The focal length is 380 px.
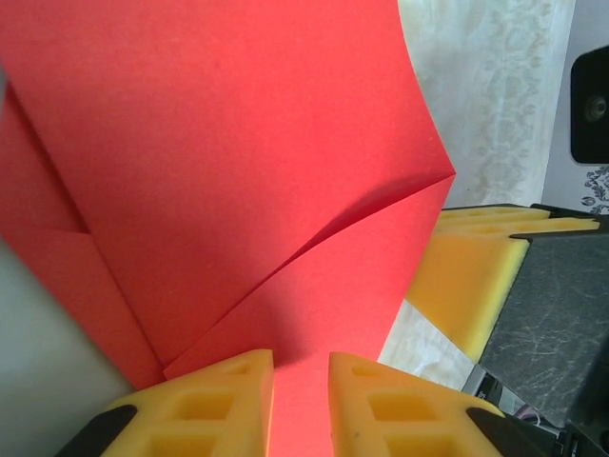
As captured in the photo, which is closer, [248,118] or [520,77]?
[248,118]

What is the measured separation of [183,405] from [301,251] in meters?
0.045

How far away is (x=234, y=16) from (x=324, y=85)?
31 mm

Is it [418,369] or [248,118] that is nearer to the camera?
[248,118]

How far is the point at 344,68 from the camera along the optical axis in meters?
0.101

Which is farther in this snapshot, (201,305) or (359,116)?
(359,116)

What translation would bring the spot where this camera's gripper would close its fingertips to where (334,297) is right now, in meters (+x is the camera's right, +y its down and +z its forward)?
(0.009, -0.016, 0.013)

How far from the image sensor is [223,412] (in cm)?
7.1

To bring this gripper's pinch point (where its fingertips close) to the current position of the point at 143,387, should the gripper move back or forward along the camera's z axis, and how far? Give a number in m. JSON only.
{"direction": "back", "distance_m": 0.021}

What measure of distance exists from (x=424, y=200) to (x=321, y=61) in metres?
0.051

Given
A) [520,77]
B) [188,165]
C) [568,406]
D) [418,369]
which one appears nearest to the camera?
[188,165]

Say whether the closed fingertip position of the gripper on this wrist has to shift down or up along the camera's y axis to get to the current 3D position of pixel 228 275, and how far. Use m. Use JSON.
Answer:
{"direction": "up", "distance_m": 0.025}

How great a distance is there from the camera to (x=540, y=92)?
12.84 inches

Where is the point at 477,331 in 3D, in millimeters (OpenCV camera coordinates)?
(42, 24, 88)

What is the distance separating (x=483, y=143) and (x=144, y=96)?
21.0cm

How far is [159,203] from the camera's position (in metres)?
0.068

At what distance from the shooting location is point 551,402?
0.308 ft

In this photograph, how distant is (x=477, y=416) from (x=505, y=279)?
3.6 centimetres

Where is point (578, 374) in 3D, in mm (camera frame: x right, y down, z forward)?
(70, 36, 93)

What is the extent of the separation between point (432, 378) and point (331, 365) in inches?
7.01

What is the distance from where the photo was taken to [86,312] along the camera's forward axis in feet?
0.204

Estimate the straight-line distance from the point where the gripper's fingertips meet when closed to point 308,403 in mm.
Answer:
17

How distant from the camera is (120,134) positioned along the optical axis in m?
0.062

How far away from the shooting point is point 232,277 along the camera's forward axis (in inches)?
3.25

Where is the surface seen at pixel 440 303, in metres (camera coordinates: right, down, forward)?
(0.038, 0.019, 0.100)

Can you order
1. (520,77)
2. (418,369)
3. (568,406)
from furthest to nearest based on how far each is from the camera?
(520,77) > (418,369) > (568,406)

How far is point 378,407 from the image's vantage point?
0.071 metres
